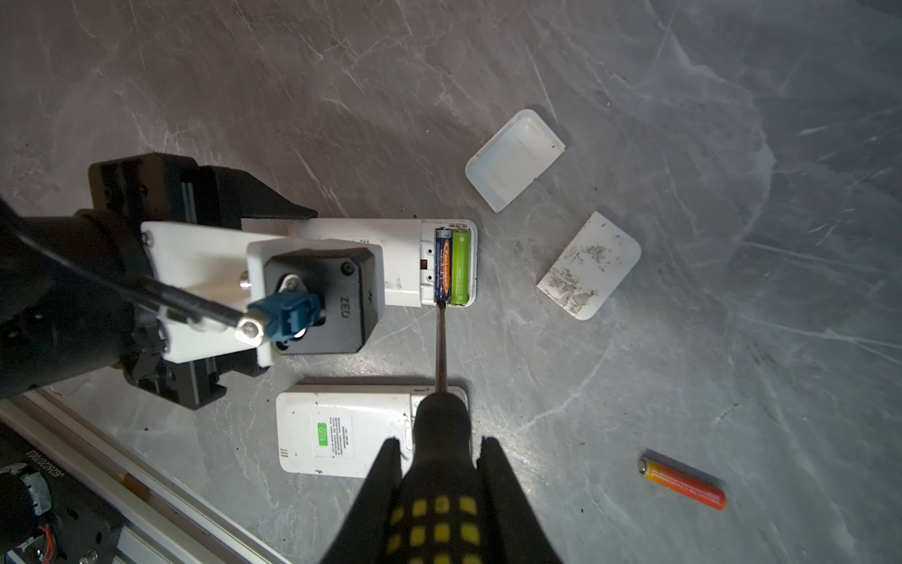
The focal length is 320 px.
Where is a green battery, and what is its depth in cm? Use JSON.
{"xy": [461, 266], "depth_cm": 19.7}
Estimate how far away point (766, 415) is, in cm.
18.0
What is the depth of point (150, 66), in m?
0.270
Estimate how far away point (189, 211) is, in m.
0.136
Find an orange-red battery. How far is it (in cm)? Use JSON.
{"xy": [684, 481], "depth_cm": 18.2}
